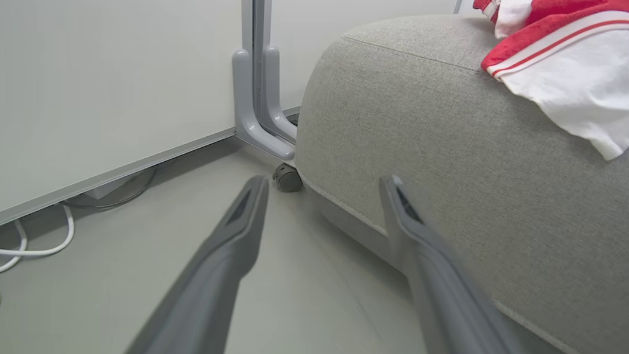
Q: What depth would a depth sensor at the camera report for the point at [597, 328]? Give it in millimeters. Roughly is fine.
A: 240 millimeters.
Q: Which is farther from the spot the photo was taken from, the panel at [65, 73] or the point at [577, 134]?
A: The panel at [65, 73].
Q: how far away is the point at [185, 299] from the camera in this shot
Give it in millimeters. Roughly is fine.
A: 66 millimeters.
Q: camera to the point at [376, 282] distance pls
Give it in millimeters. Roughly is fine.
A: 455 millimeters.
